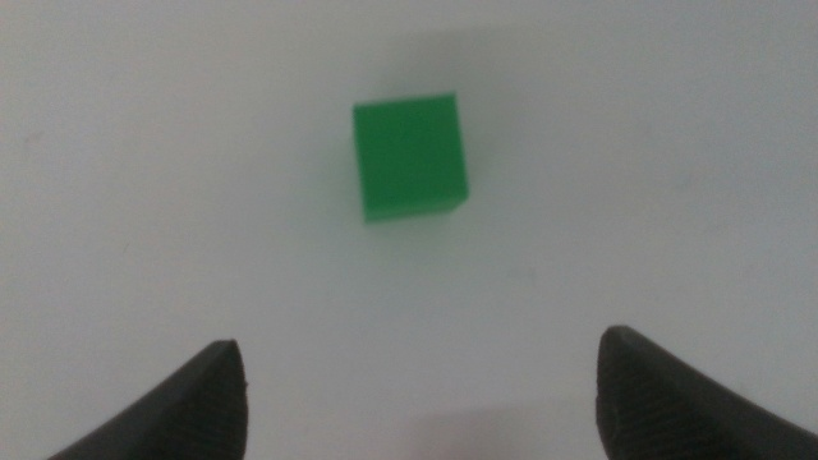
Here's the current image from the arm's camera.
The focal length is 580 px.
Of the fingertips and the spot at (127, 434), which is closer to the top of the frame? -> The fingertips.
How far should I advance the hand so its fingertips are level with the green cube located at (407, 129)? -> Approx. 15.7 centimetres.
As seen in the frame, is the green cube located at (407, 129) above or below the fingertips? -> Above.
